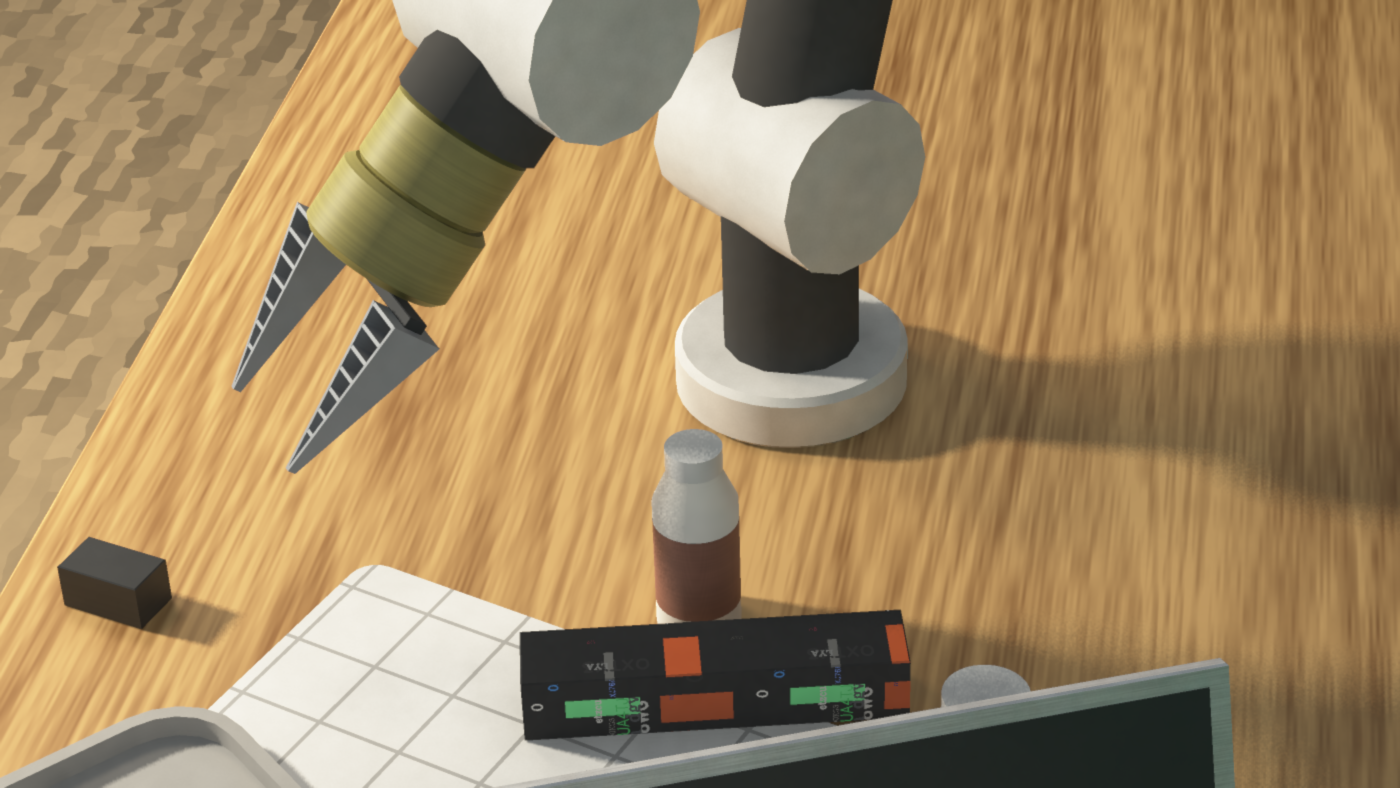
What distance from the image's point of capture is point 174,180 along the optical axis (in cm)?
355.6

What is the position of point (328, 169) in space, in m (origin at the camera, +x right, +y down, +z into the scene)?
(-0.247, -0.149, 1.991)

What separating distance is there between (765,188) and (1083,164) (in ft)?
1.34

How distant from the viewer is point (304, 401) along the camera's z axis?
177.1 cm

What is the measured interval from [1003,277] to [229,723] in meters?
0.60

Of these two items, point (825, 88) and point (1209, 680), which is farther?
point (825, 88)

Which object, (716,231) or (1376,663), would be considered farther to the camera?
(716,231)

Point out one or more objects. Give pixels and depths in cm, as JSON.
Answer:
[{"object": "box", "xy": [714, 674], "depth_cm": 149.8}]

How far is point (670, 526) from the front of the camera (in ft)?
5.05

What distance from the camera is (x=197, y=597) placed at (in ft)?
5.32

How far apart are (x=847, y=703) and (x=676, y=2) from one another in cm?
36.2

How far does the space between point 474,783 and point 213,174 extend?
217.3cm

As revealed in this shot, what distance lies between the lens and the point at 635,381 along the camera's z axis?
1779mm

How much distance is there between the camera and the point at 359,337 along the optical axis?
4.797ft

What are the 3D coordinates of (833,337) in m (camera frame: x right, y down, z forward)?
(0.076, -0.032, 1.716)

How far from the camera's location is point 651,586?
1.62 meters

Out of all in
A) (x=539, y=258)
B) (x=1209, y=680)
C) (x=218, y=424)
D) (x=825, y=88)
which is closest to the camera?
(x=1209, y=680)

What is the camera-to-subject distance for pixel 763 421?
5.601ft
